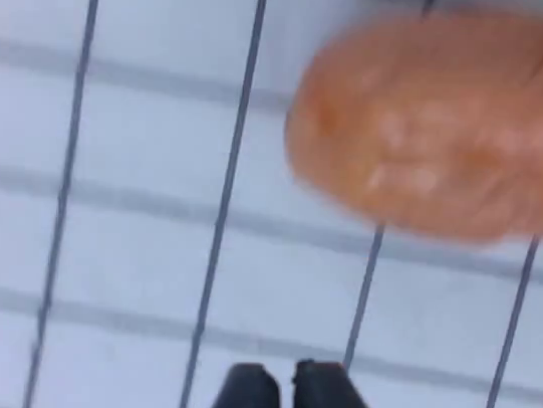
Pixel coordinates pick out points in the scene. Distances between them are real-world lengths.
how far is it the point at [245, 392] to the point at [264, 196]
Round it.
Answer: ~0.16 m
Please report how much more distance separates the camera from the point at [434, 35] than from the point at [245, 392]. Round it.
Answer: ~0.11 m
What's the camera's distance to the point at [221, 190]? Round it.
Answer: ~0.27 m
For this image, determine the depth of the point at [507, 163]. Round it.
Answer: ~0.21 m
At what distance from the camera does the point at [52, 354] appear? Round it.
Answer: ~0.28 m
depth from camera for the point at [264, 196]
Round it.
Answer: ~0.27 m
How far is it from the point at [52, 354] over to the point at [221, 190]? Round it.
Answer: ~0.07 m
